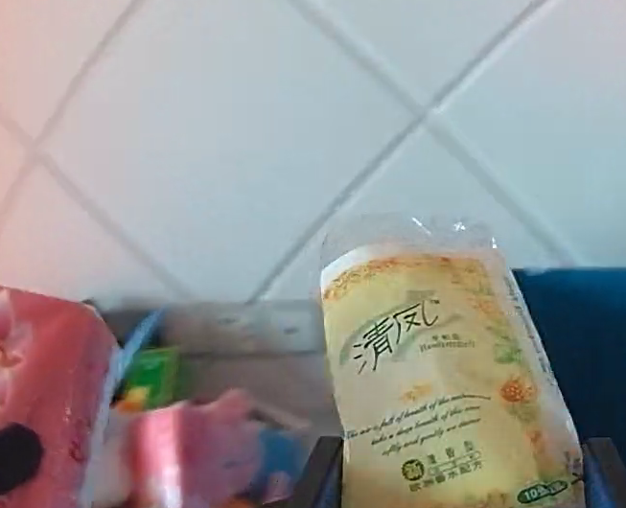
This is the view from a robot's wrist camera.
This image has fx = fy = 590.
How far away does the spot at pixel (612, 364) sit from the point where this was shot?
52.5cm.
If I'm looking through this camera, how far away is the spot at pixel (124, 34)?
76.4cm.
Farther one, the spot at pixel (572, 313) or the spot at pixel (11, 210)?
The spot at pixel (11, 210).
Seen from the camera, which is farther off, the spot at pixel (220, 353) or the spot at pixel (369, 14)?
The spot at pixel (220, 353).
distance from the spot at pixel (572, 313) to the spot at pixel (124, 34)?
68.0cm.
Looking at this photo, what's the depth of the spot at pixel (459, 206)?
75.6cm.
